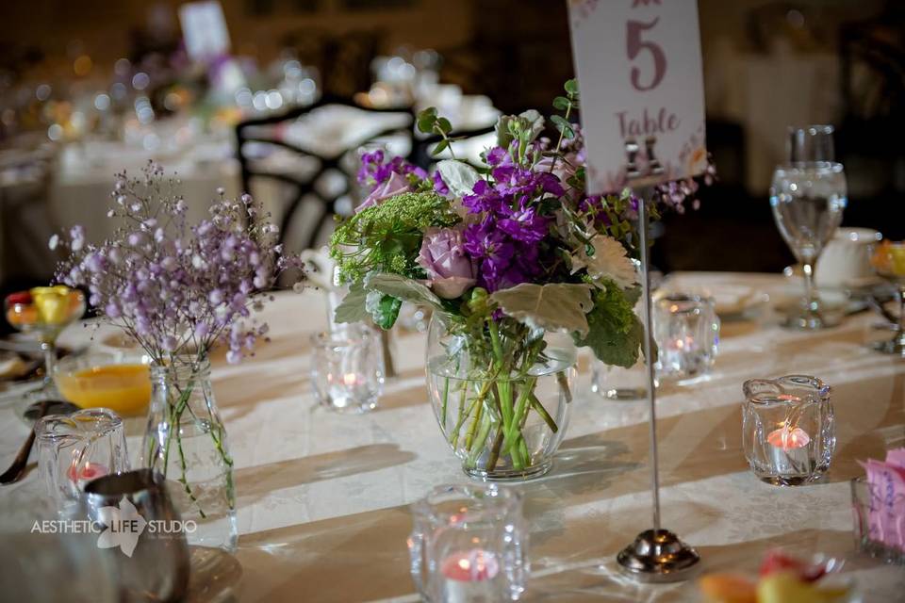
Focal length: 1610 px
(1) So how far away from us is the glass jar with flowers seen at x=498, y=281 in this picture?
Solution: 107.5 centimeters
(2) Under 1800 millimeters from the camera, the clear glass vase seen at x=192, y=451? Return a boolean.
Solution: true
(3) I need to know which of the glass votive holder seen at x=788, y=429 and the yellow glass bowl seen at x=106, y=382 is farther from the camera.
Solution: the yellow glass bowl
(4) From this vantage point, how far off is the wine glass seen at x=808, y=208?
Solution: 151.2 centimeters
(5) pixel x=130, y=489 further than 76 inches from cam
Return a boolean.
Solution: false
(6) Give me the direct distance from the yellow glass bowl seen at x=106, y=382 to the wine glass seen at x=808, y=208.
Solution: 66.4 centimeters
